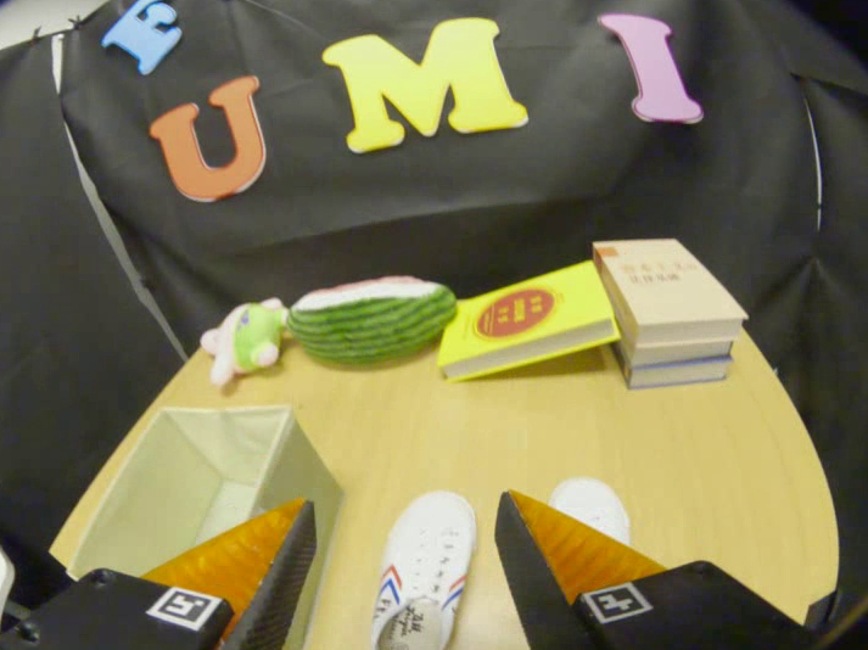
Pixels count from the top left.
[request] Sweeping the yellow book closer to the plush toy: fingers go on which side of the yellow book, right or left, in the camera view?
[reply] right
[request] When the plush toy is spotted before the yellow book during a straight side-to-side glance across the photo, toward which side, left or right, is the glance moving?
[reply] right
[request] If arms enter from the left and right edges of the photo and the nearer arm always does the grasp, should the right arm take the storage box at (208, 482)?
[reply] no
